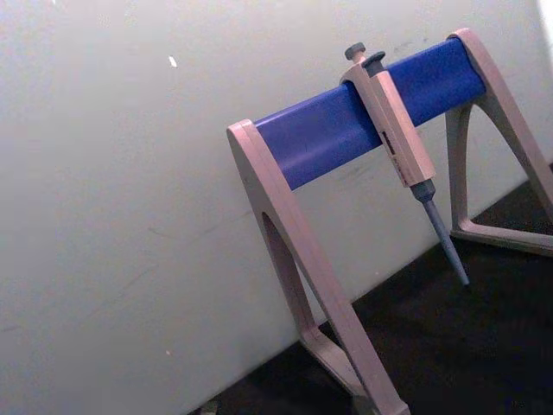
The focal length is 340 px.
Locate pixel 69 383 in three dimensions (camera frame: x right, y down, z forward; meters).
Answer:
(-0.228, 0.198, 0.368)

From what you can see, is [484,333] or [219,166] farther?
[219,166]

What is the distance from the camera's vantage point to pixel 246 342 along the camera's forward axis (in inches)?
16.86

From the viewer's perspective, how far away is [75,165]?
0.332 metres

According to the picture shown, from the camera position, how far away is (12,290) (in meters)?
0.334

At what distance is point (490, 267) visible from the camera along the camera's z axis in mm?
345

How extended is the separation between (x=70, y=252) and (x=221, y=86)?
233mm

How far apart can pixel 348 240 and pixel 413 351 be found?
0.170 m

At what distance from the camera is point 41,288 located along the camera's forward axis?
0.342 meters

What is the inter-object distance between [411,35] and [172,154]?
33.2 centimetres

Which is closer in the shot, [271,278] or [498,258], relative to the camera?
[498,258]

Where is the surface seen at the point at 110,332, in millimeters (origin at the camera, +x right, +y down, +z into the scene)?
(-185, 144, 373)

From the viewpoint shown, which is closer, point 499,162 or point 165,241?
point 165,241

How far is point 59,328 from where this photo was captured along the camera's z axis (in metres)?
0.355

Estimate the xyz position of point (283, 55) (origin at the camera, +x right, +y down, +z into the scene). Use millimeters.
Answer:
(7, -164, 380)

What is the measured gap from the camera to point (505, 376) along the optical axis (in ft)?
0.782

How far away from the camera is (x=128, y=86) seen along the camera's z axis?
1.097 ft

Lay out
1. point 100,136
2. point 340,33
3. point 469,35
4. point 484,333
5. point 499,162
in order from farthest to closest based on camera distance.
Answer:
point 499,162
point 340,33
point 100,136
point 484,333
point 469,35

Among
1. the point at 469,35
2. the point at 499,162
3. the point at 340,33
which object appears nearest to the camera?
the point at 469,35

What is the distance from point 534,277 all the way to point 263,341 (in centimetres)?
30.3

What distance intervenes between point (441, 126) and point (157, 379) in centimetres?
48.6

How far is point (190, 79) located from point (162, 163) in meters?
0.092

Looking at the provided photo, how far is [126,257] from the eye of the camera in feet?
1.197
